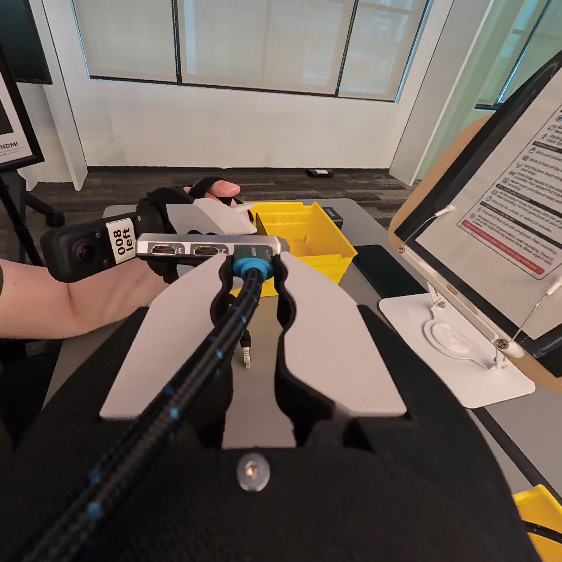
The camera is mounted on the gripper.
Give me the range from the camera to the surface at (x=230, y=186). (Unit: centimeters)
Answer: Around 24.0 centimeters.
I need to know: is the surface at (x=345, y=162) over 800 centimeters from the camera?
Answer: Nope.
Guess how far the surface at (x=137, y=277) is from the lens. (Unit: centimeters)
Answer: Around 39.2 centimeters.
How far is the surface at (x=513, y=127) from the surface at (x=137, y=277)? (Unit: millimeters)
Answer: Around 549 millimeters.
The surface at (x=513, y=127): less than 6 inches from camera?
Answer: Nope.
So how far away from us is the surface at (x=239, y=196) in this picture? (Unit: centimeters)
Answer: Around 254.5 centimeters.
